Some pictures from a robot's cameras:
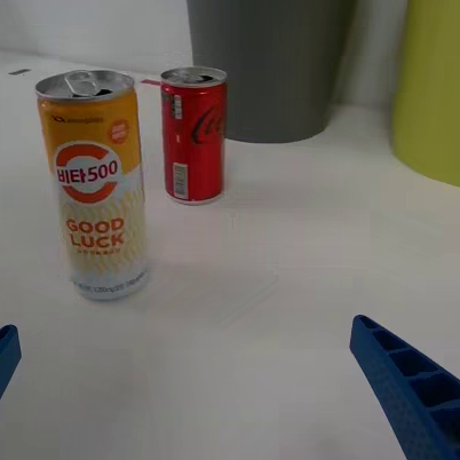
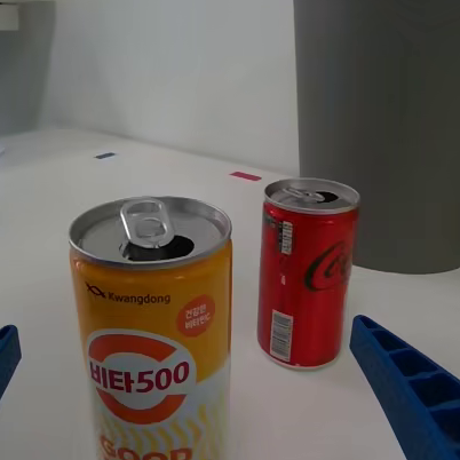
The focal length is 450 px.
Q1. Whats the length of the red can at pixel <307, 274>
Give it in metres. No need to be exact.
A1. about 0.11 meters

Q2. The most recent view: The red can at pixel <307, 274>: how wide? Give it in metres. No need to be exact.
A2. about 0.05 meters

